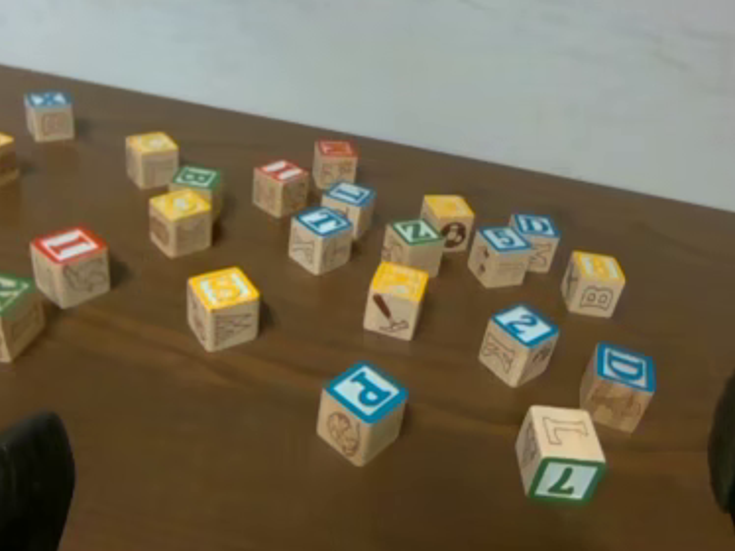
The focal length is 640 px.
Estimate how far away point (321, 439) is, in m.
0.309
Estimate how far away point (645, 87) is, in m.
0.573
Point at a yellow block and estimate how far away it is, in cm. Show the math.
Pixel: (399, 280)
Endpoints: (376, 275), (425, 288)
Apparent span = √((425 − 376)² + (288 − 275)²) = 51 px
Real span ≈ 3.0 cm
Distance from the camera = focal length × real span ÷ apparent span = 640 × 3.0 ÷ 51 = 37.6 cm
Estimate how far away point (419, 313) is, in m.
0.404
